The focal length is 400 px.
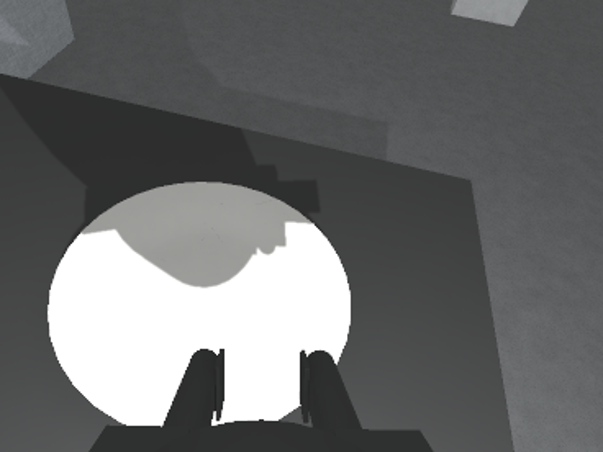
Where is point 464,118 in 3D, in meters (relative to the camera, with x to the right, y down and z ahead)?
(0.710, -0.462, 1.924)

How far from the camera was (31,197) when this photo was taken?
1.206ft

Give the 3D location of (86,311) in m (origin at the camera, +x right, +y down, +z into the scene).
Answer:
(-0.165, 0.067, 0.288)

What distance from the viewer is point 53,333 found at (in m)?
0.263

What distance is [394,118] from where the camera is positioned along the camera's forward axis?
1828mm

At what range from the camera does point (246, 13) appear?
2313mm

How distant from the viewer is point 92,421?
0.251 metres

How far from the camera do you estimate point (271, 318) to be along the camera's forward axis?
32.7 cm

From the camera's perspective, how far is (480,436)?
302mm

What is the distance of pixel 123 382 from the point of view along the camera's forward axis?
25.9 cm
